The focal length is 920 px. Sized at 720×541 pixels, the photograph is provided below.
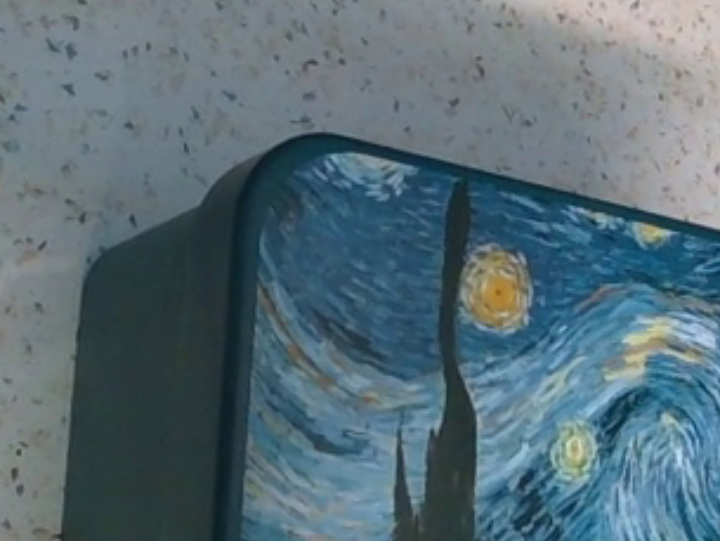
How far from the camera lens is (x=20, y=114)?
0.570ft

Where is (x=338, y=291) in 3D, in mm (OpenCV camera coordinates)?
(-3, 3, 118)

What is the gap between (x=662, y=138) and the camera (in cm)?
27.6

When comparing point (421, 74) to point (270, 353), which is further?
point (421, 74)

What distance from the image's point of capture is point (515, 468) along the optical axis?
129mm

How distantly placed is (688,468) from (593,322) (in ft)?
0.101

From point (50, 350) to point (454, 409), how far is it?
3.33 inches

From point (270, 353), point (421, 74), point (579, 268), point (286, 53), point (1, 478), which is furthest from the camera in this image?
point (421, 74)

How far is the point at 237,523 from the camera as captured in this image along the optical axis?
0.107 m

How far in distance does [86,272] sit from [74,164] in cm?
2.1

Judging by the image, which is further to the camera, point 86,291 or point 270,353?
point 86,291

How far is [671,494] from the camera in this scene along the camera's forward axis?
146 millimetres

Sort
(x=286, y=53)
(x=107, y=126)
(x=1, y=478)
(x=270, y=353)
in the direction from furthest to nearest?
1. (x=286, y=53)
2. (x=107, y=126)
3. (x=1, y=478)
4. (x=270, y=353)

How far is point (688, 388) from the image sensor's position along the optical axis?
0.495 feet

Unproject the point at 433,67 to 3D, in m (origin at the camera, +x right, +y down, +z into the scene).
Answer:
(0.018, -0.050, 0.231)

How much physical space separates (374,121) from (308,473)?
0.403ft

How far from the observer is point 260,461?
110 mm

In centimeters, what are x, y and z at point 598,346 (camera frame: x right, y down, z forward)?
(3.6, 1.2, 14.1)

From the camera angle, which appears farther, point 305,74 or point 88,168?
point 305,74

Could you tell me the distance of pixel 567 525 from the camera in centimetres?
13.3

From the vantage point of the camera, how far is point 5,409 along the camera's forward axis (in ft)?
0.539

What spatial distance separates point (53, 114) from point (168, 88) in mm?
25
